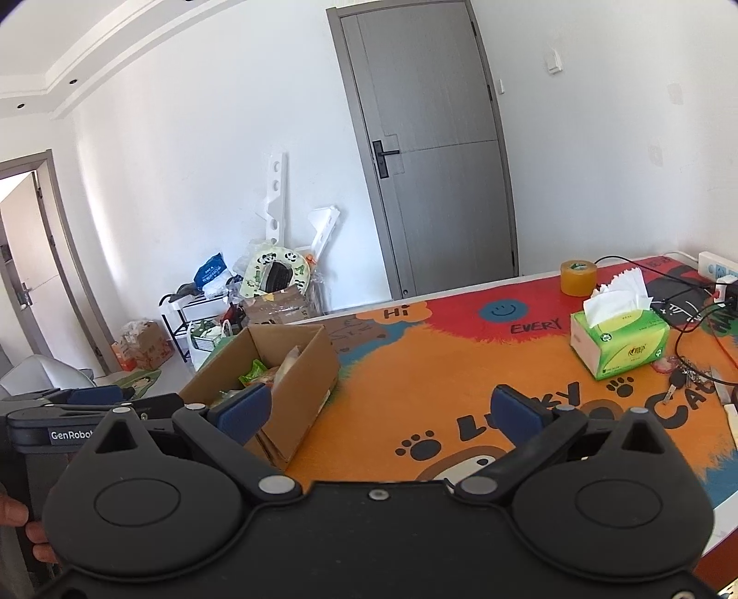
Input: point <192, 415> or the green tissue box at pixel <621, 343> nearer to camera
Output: point <192, 415>
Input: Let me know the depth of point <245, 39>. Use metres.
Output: 1.56m
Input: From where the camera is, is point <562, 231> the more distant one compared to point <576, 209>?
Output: yep
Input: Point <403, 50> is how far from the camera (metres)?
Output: 1.62m
